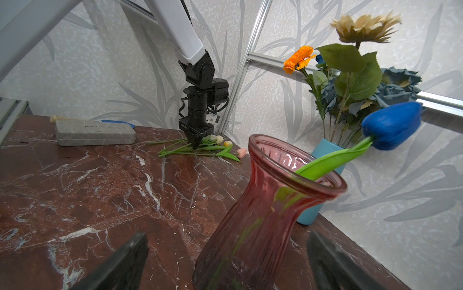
[request] How wide does the hand have to open to take the grey case located at column 76, row 132? Answer in mm.
[reply] 65
[request] Which is more close to camera, the grey case located at column 76, row 132 or the vase located at column 238, row 261?
[reply] vase
[request] In the actual world, the vase located at column 238, row 261 is how far from the blue tulip located at column 393, row 123? Answer in mm.
[reply] 189
[request] Report the depth value at the blue tulip located at column 393, row 123. Answer in mm.
[reply] 140
